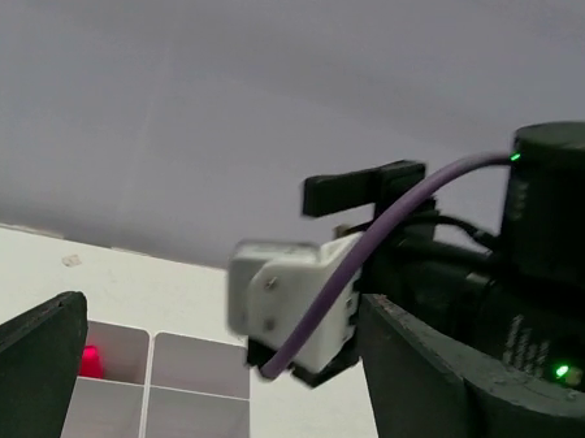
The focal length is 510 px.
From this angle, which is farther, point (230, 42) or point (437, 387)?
point (230, 42)

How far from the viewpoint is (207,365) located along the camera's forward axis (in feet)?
1.56

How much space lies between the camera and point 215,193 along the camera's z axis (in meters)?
0.81

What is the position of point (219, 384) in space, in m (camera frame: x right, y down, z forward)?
(-0.072, 0.161, 0.487)

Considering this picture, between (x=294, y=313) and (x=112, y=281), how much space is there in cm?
53.9

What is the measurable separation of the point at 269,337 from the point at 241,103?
0.57 metres

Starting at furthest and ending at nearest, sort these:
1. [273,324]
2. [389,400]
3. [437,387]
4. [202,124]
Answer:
[202,124] → [273,324] → [389,400] → [437,387]

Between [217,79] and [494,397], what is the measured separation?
69.7 centimetres

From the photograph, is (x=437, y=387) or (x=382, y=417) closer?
(x=437, y=387)

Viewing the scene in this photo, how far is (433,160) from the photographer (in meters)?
0.89

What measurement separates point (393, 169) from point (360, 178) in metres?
0.02

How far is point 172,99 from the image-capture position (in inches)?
28.23

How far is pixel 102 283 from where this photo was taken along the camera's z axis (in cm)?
68.3

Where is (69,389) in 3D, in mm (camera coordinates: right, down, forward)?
(-59, 45, 128)

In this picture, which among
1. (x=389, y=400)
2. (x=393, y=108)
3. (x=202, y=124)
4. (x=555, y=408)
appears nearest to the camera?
(x=555, y=408)

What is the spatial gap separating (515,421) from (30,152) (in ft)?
2.48

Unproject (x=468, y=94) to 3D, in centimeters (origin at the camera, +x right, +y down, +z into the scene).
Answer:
(27.5, -19.6, 84.6)

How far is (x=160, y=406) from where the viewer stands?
0.43 metres

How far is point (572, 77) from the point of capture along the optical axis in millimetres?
886

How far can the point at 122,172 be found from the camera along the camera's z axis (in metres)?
0.75

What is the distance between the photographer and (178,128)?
0.74 m

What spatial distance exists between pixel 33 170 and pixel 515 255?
679 millimetres

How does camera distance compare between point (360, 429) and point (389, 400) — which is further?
point (360, 429)
